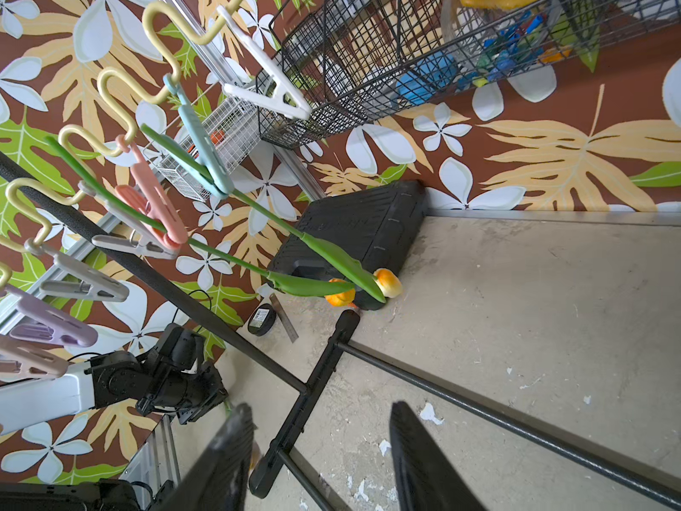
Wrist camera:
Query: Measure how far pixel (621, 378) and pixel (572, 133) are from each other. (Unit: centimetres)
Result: 27.6
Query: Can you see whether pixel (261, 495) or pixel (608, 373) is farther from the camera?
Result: pixel (261, 495)
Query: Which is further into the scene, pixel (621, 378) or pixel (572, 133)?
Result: pixel (572, 133)
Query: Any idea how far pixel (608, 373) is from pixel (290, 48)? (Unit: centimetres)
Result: 61.5
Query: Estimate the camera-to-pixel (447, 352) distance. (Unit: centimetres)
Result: 42.3
